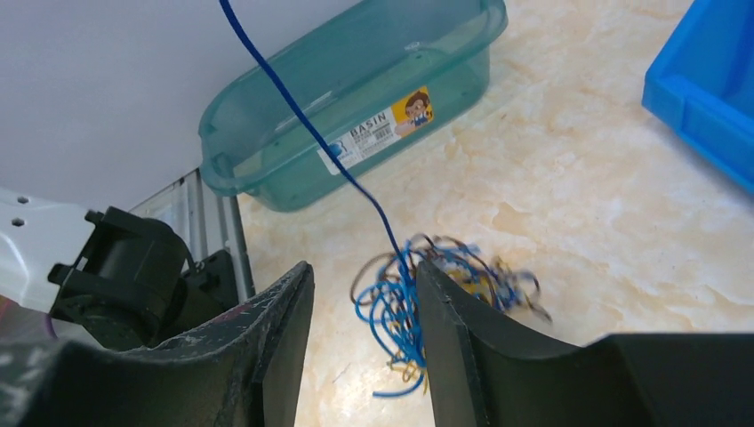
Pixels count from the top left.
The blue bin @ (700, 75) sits 312 millimetres from the gripper's fingertips.
